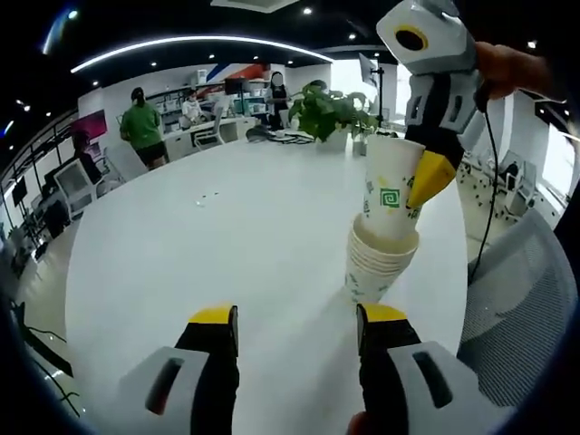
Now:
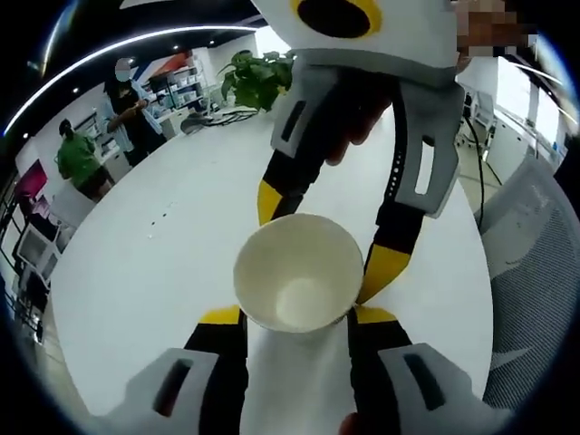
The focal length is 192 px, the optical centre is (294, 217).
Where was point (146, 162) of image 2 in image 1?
[205, 152]
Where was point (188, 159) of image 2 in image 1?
[246, 162]
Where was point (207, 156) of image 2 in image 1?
[262, 163]
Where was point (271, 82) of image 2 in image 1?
[330, 117]
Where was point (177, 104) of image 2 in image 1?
[246, 111]
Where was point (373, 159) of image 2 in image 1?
hidden
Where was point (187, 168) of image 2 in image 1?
[243, 167]
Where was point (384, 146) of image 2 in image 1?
hidden
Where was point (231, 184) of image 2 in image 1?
[275, 189]
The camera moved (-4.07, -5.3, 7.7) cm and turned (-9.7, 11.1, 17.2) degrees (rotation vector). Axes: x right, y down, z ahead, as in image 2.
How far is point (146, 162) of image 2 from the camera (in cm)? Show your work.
Match in image 1: (205, 152)
Lens distortion: too large to triangulate
Depth by eye ≈ 64.4 cm
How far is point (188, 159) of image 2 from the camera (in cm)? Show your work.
Match in image 1: (246, 162)
Lens distortion: too large to triangulate
Depth by eye ≈ 52.7 cm
